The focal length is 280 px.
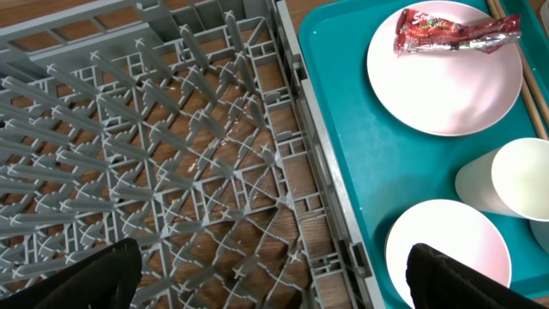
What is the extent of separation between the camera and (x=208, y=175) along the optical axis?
351 mm

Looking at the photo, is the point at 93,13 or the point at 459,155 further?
the point at 459,155

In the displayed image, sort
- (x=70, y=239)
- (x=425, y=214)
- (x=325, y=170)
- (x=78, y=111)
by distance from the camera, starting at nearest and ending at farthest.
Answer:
1. (x=325, y=170)
2. (x=425, y=214)
3. (x=70, y=239)
4. (x=78, y=111)

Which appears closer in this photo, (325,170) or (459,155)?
(325,170)

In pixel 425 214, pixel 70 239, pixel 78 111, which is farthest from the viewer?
pixel 78 111

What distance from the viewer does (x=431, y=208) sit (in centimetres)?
29.3

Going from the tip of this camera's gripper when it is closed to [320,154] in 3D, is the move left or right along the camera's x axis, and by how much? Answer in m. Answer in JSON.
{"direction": "right", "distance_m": 0.045}

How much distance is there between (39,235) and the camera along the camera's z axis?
1.145 ft

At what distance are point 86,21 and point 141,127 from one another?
13.8 centimetres

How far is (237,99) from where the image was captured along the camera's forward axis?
37.5 cm

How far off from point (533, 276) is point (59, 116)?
0.558 metres

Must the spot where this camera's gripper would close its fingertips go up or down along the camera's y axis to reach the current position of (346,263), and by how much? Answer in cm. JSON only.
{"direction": "down", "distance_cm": 8.4}

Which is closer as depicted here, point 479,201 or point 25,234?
point 479,201

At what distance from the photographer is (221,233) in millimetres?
336

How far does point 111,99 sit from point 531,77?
52.3 cm

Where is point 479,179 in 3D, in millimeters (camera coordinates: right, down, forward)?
(209, 25, 281)

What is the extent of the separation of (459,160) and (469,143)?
0.025m

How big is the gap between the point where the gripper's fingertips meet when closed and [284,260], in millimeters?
245

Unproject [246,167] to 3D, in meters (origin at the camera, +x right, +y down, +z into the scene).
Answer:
(-0.036, 0.015, 0.348)

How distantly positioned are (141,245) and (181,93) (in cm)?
20.1

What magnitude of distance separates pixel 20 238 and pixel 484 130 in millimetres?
604

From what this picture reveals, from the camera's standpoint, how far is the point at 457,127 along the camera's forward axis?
343 millimetres

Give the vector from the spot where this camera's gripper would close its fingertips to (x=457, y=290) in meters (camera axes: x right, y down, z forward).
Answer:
(0.048, 0.001, -0.025)

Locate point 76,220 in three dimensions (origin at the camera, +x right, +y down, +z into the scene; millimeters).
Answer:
(-249, 81, 347)

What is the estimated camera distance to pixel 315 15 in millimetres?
390

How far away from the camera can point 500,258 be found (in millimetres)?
278

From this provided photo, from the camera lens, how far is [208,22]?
15.08 inches
